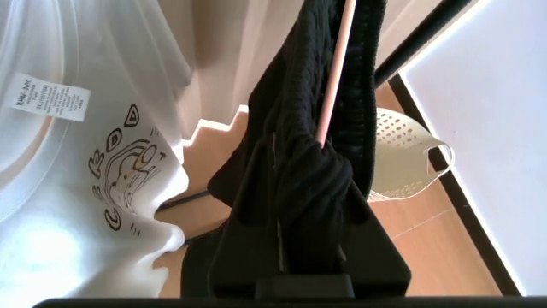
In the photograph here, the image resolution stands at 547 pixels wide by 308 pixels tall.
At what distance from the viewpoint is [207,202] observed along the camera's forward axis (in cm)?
122.6

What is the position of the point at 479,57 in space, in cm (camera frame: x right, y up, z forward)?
(92.6, 43.2, 119.8)

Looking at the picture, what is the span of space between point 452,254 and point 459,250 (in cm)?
5.5

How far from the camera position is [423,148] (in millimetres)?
1261

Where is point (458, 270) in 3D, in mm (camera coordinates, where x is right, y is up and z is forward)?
(1007, -614, 1455)

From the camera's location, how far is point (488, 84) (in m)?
1.19

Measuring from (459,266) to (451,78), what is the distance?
992mm

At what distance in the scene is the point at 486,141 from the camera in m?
1.27

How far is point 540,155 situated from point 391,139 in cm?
56.0

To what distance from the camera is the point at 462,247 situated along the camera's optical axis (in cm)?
151.5

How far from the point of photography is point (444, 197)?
1.63 meters

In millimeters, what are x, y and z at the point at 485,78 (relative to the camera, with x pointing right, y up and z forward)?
(951, 341, 1197)

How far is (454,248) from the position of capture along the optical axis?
1503 mm

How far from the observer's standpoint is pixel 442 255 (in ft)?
4.83

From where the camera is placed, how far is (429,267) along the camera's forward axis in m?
1.43
